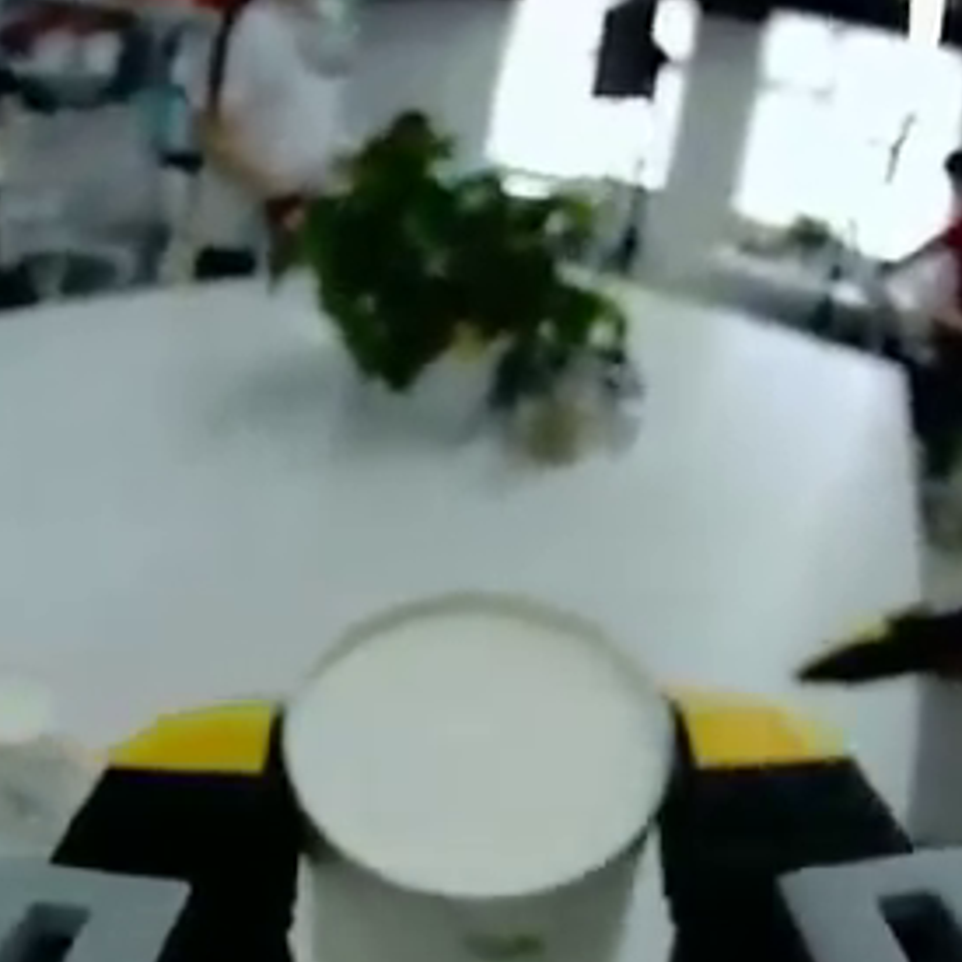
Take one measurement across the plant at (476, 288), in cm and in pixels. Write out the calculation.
True span ≈ 38.0 cm
Edge pixels: (312, 203), (619, 363)
Apparent span = √((619 − 312)² + (363 − 203)²) = 346 px
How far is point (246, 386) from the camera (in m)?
0.86
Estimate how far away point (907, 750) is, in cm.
41.3
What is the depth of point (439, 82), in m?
5.58
